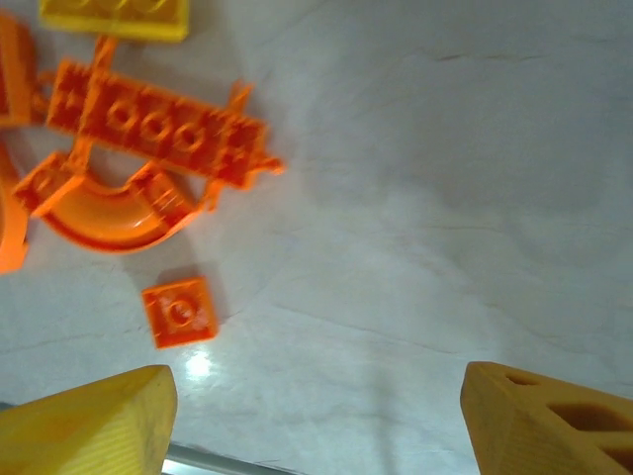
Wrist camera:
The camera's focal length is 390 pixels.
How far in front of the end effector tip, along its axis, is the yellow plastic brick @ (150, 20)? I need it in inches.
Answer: 4.9 inches
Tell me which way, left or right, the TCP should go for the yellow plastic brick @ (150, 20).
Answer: left
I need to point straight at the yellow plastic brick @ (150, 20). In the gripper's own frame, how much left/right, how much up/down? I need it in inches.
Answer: 2.9 inches to the left; 3.3 inches up
